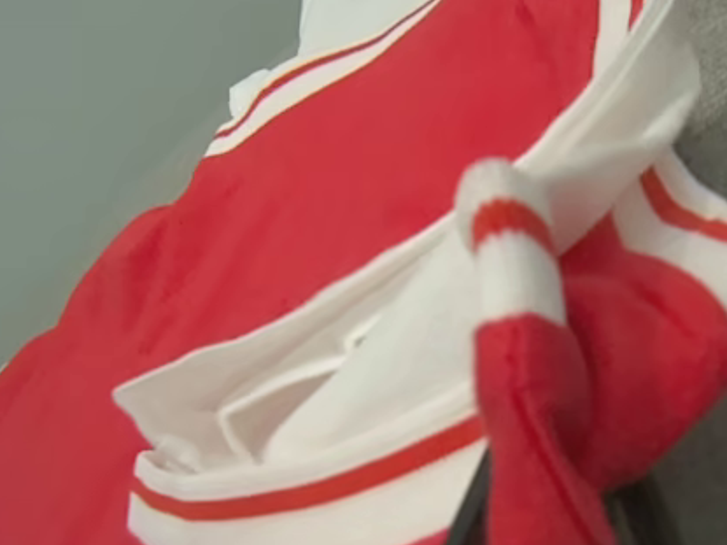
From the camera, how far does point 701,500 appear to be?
117 mm

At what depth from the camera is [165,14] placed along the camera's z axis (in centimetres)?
69.1

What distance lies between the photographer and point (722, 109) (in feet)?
0.508

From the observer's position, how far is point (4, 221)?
2.739 ft
